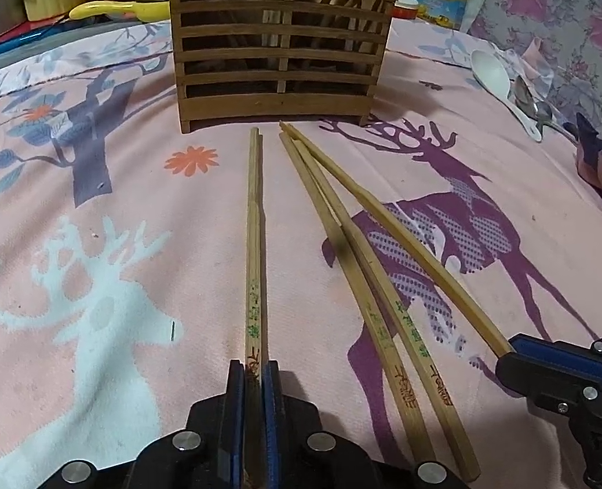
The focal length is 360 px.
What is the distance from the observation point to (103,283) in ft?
0.446

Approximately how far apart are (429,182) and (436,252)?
0.202 ft

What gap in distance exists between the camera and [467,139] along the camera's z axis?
10.49 inches

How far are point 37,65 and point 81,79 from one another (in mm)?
108

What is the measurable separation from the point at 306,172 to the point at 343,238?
52 millimetres

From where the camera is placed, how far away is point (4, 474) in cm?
7.3

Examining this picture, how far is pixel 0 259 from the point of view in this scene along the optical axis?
0.433 ft

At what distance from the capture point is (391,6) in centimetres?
19.9

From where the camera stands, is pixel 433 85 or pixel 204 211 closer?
pixel 204 211

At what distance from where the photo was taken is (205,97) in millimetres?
217

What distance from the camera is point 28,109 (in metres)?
0.235

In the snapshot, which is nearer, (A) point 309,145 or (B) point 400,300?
(B) point 400,300

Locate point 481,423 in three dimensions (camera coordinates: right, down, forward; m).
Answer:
(0.079, 0.071, 0.122)

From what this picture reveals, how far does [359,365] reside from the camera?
13.2cm

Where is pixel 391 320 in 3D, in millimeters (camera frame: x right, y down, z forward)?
(40, 32, 148)

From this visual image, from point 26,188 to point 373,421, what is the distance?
221 mm

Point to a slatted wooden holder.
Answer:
(282, 45)

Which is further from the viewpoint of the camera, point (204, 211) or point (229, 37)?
point (229, 37)
